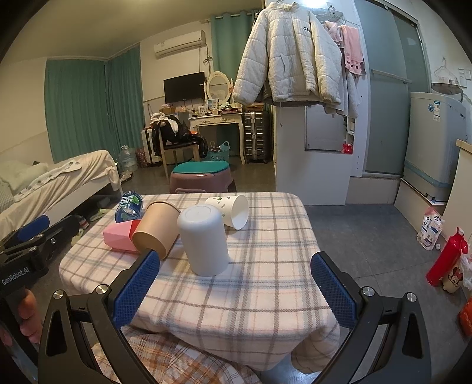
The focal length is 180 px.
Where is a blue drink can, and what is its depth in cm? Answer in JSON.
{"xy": [130, 206], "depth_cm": 38.8}
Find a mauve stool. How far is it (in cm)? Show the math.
Pixel: (192, 176)
Edges: (170, 177), (232, 176)
Span in the image = sqrt((232 - 170)**2 + (177 - 176)**2) = 62 px
Physical span ~ 33.1 cm
Distance = focal length * physical span / span in the image = 180 * 33.1 / 62 = 96.1 cm
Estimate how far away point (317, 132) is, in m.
1.312
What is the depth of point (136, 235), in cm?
28.5
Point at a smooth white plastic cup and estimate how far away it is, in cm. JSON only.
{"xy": [200, 224], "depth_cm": 24.3}
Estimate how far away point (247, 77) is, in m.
0.863
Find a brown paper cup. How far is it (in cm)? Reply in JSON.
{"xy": [156, 232], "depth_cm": 29.0}
